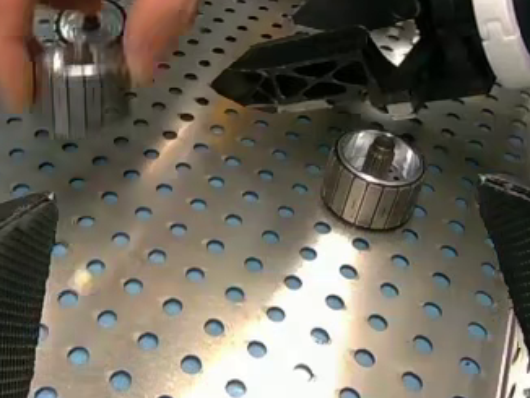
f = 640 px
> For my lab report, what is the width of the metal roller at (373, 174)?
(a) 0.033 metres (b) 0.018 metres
a
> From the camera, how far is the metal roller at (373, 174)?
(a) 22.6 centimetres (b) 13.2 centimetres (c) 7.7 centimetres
a
